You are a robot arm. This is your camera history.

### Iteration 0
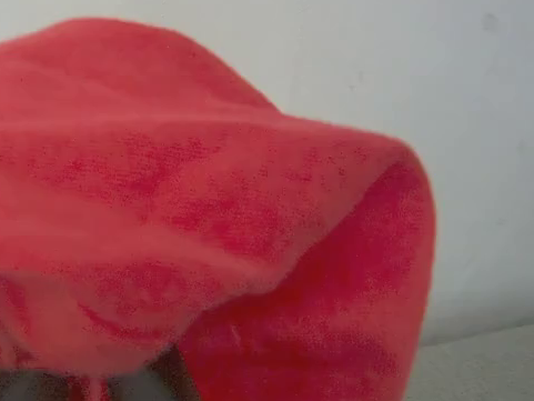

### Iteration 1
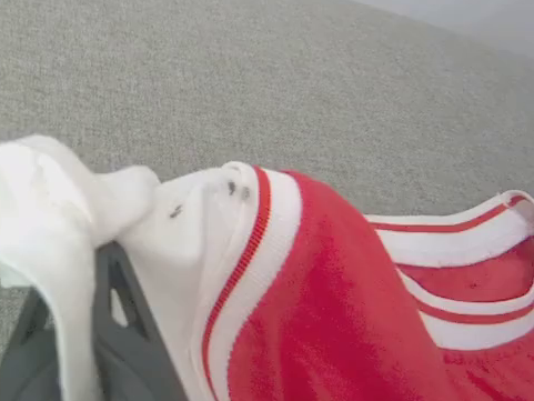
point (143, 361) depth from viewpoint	7 cm
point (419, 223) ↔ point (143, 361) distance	21 cm
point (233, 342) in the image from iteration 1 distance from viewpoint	15 cm

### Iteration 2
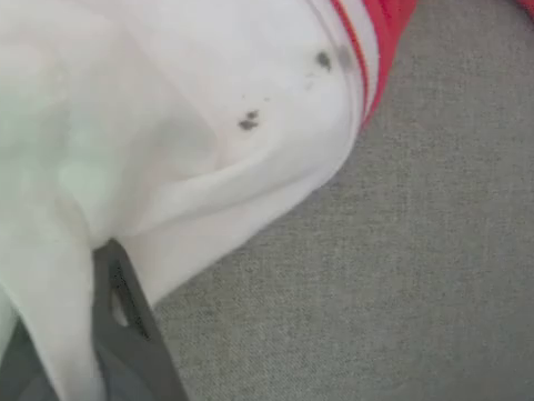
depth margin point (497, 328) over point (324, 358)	6 cm
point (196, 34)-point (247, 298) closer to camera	Point (196, 34)
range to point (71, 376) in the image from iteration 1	7 cm
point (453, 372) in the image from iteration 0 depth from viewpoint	56 cm
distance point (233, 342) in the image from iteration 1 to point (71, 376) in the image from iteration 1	8 cm
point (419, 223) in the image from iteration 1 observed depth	26 cm
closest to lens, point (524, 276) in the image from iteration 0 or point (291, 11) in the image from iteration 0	Point (291, 11) in the image from iteration 0
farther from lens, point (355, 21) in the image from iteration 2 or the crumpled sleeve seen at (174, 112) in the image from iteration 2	Point (355, 21) in the image from iteration 2
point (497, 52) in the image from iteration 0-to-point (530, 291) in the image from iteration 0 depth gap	19 cm
